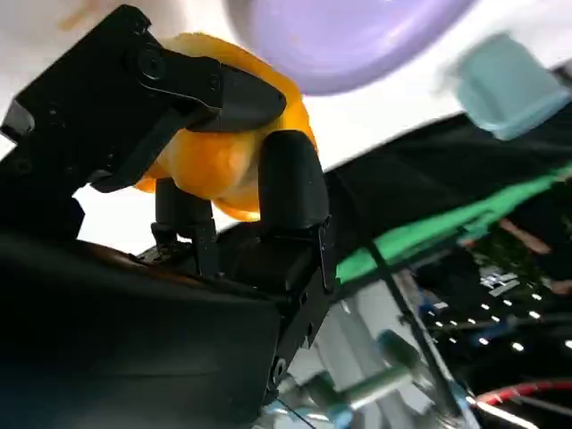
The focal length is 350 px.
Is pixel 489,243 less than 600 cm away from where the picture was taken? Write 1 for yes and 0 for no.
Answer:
1
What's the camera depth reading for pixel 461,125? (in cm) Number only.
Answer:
90.8
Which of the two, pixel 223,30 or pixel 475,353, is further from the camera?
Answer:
pixel 475,353
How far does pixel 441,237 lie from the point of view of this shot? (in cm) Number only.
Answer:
110.8
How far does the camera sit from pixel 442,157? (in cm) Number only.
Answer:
87.7
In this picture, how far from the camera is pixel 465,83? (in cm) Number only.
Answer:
39.9
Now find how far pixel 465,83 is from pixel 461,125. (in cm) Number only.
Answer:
57.4
